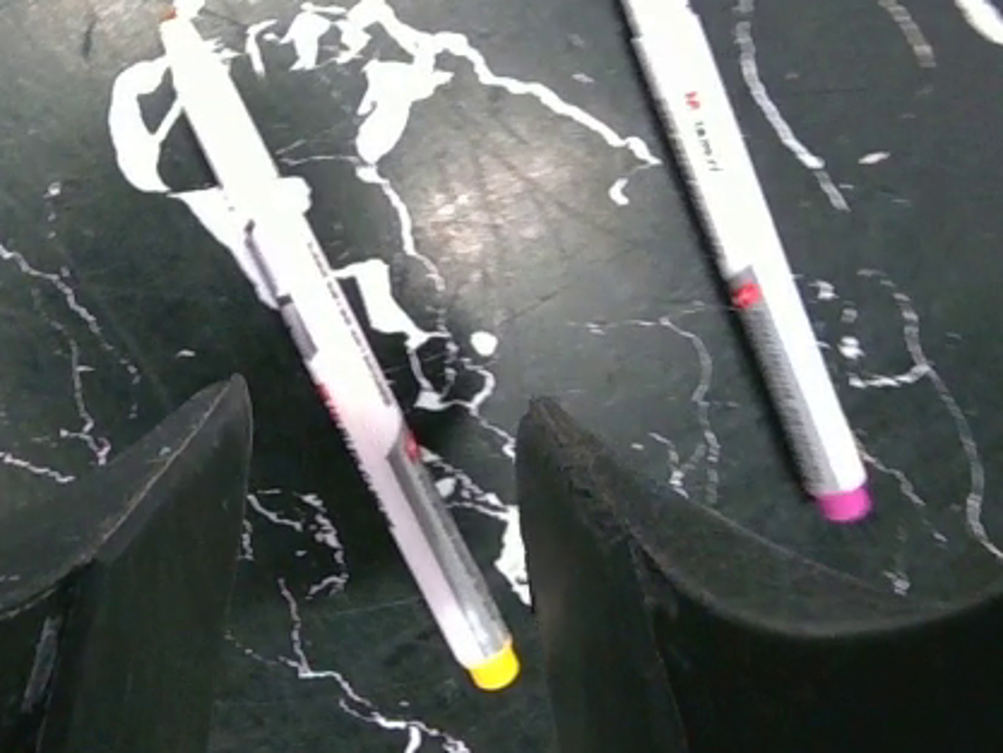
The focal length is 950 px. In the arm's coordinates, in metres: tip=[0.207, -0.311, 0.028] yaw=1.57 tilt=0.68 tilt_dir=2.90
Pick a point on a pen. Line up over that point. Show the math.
Pen: pixel (672, 42)
Spot straight below the gripper: (368, 391)
Error right in the picture ≈ 0.049 m
Error up in the picture ≈ 0.057 m
Picture right, in the arm's axes = (cos(yaw), sin(yaw)) = (cos(1.57), sin(1.57)) = (0.001, 1.000)
Picture up, in the arm's axes = (-sin(yaw), cos(yaw)) = (-1.000, 0.001)
Move = error right × picture right + error up × picture up = 0.049 × (0.001, 1.000) + 0.057 × (-1.000, 0.001) = (-0.057, 0.049) m
Goal = tip + move = (0.207, -0.311) + (-0.057, 0.049) = (0.150, -0.262) m
Distance to move = √((-0.057)² + 0.049²) = 0.075 m
Lined up already (within 0.02 m)? 0.075 ≥ 0.02, so no
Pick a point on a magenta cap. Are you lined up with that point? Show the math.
Magenta cap: pixel (843, 506)
Spot straight below the gripper: (368, 391)
Error right in the picture ≈ 0.089 m
Error up in the picture ≈ -0.027 m
Picture right, in the arm's axes = (cos(yaw), sin(yaw)) = (cos(1.57), sin(1.57)) = (0.001, 1.000)
Picture up, in the arm's axes = (-sin(yaw), cos(yaw)) = (-1.000, 0.001)
Move = error right × picture right + error up × picture up = 0.089 × (0.001, 1.000) + (-0.027) × (-1.000, 0.001) = (0.027, 0.089) m
Goal = tip + move = (0.207, -0.311) + (0.027, 0.089) = (0.234, -0.222) m
Distance to move = √(0.027² + 0.089²) = 0.093 m
Lined up (within 0.02 m)? 0.093 ≥ 0.02, so no
